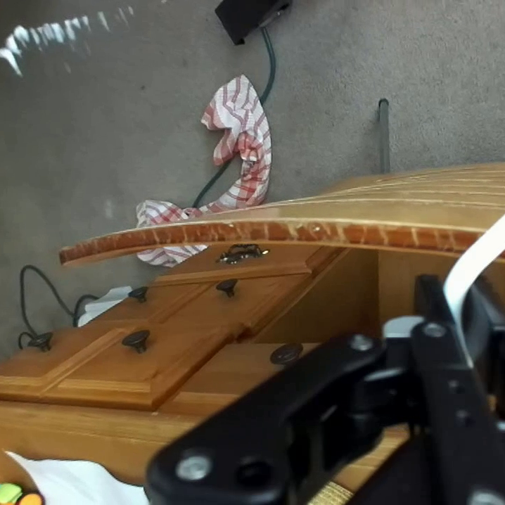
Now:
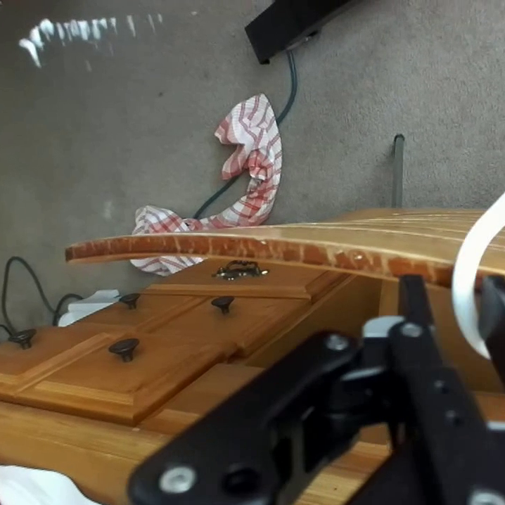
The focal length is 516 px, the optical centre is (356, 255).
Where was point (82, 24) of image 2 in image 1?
[55, 26]
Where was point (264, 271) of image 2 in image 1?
[264, 251]
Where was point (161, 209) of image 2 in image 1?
[160, 202]
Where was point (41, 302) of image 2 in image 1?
[58, 306]
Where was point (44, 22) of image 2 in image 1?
[18, 30]
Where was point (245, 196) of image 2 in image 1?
[239, 179]
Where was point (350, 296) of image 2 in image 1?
[349, 265]
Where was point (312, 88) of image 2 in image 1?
[291, 63]
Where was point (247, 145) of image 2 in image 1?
[235, 128]
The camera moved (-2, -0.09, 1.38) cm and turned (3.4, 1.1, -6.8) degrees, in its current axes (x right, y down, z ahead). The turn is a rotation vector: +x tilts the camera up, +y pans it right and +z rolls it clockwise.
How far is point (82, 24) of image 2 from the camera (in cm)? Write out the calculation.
Match in image 1: (55, 26)
Lens distortion: small
With the camera's turn undone = (55, 26) rotated by (-3.4, -1.1, 6.8) degrees = (77, 26)
Disparity in x = 77 - 82 = -5 px, too small to triangulate
Estimated depth ~ 129.1 cm
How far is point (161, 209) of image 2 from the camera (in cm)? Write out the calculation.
Match in image 1: (160, 202)
Lens distortion: small
With the camera's turn undone = (160, 202) rotated by (-3.4, -1.1, 6.8) degrees = (156, 209)
Disparity in x = 156 - 161 = -5 px, too small to triangulate
Estimated depth ~ 136.1 cm
